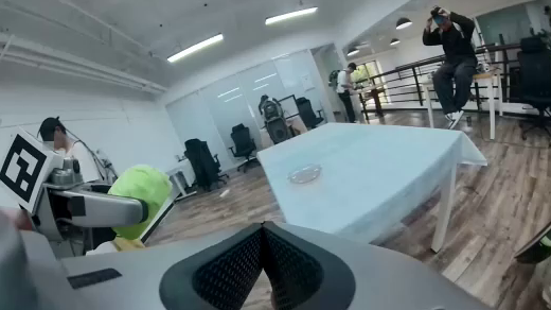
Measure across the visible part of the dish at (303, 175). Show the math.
Physical size ≈ 14.3 cm
Opposite edges: (291, 181), (320, 169)
Size in the image = √((320 − 291)² + (181 − 169)²) = 31 px
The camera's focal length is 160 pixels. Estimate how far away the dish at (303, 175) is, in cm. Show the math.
Distance from the camera = focal length × physical size ÷ size in the image = 160 × 14.3 ÷ 31 = 73.8 cm
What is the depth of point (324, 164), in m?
0.73
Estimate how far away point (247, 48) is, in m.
3.90
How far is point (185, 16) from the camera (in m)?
2.67
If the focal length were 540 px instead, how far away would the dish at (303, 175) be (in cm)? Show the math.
Distance from the camera = focal length × physical size ÷ size in the image = 540 × 14.3 ÷ 31 = 249.1 cm
